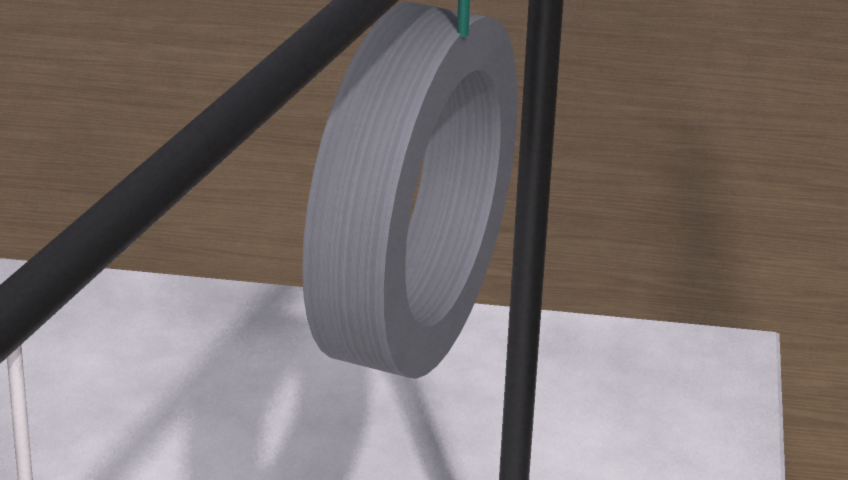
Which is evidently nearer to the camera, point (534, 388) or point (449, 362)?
point (534, 388)

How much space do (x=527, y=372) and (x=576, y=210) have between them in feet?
6.853

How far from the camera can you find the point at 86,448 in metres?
0.853

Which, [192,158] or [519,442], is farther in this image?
[519,442]

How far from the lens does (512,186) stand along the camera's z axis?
282.2cm

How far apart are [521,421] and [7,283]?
0.356 m

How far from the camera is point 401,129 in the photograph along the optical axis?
1.770 ft

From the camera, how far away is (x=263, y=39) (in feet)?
10.516

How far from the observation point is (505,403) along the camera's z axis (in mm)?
701

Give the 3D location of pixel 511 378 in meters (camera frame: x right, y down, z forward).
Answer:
(0.030, 0.047, 0.693)

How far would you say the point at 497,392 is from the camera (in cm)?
89.8

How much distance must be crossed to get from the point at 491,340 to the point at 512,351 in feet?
0.806

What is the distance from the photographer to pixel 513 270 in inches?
26.51

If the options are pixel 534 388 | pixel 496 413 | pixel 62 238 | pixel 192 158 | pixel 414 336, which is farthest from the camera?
pixel 496 413

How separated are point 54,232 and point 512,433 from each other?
2.042m

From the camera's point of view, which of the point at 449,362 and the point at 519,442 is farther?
the point at 449,362

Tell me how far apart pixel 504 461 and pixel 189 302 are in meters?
0.282

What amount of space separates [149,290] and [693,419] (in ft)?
0.866

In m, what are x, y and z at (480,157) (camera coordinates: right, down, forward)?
(0.017, -0.025, 0.623)

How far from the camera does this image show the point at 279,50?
0.453 m

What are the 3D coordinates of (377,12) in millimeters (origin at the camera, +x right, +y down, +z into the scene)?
(-11, -54, 484)

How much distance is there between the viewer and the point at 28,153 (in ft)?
9.386

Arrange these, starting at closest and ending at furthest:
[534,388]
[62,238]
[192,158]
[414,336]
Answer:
[62,238] < [192,158] < [414,336] < [534,388]
